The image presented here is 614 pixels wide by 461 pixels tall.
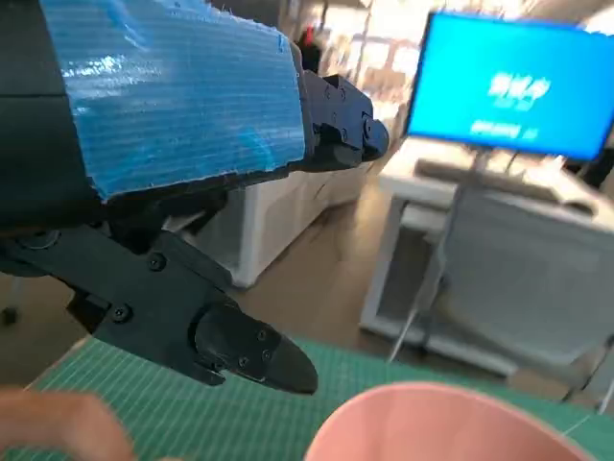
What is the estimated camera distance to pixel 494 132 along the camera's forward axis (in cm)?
106.5

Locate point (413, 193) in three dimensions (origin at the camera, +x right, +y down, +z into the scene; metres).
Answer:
(0.305, -0.111, 1.061)

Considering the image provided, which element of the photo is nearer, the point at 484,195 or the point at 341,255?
the point at 484,195

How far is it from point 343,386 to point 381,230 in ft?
8.163

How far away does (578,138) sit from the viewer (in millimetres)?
1043

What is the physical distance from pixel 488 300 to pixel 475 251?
134 mm

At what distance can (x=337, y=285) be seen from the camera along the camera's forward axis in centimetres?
194.5

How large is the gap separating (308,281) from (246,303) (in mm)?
394

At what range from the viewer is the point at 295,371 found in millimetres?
125

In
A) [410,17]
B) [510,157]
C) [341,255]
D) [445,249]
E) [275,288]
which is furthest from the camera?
[410,17]

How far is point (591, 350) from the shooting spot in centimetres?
85.0

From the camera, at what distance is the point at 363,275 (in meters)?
2.107

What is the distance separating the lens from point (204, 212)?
4.607 ft

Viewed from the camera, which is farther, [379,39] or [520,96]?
[379,39]

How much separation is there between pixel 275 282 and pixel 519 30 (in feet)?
4.530

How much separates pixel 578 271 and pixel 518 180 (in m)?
0.426

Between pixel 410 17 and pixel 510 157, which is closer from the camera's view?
pixel 510 157

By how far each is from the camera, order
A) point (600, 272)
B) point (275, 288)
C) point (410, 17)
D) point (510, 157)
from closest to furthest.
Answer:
point (600, 272)
point (510, 157)
point (275, 288)
point (410, 17)

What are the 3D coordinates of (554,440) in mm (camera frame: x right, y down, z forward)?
(161, 134, 241)

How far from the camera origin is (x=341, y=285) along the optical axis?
195.1 cm

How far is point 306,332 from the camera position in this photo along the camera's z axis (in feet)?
5.092

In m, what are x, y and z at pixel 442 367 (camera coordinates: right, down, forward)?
(0.540, 0.530, 1.476)

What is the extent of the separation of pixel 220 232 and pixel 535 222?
4.297ft
